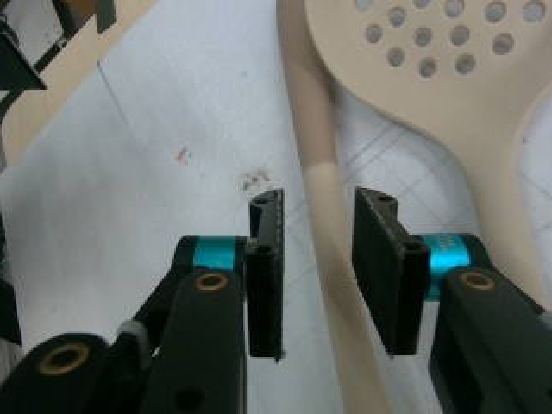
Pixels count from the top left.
**Question:** So how far away from us is the long-handled spoon at pixel (319,173) in this picture?
Options: 209 millimetres | 140 millimetres
**Answer:** 140 millimetres

**Question:** Estimate the true distance between pixel (240,54) and the long-handled spoon at pixel (319,173).
Options: 107 millimetres | 66 millimetres
**Answer:** 107 millimetres

**Question:** what is distance of pixel (176,102) to the camera
Options: 222 millimetres | 55 millimetres | 27 millimetres | 110 millimetres
**Answer:** 222 millimetres

**Question:** Less than 300 millimetres from the camera: is that where pixel (100,219) is?
Options: No | Yes
**Answer:** Yes

**Question:** What is the depth value of pixel (409,126)?
Options: 143 millimetres | 66 millimetres
**Answer:** 143 millimetres

**Question:** Compute the depth of pixel (513,107) in camera coordinates.
Options: 125 millimetres | 266 millimetres
**Answer:** 125 millimetres

